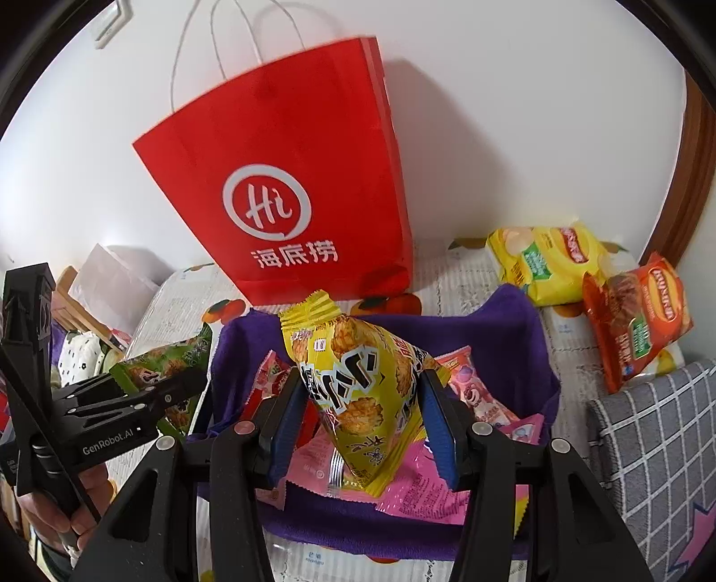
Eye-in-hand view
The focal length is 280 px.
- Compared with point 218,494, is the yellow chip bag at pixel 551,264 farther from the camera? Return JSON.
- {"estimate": true}
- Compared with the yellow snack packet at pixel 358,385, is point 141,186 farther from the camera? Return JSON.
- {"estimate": true}
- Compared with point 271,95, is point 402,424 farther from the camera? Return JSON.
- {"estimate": false}
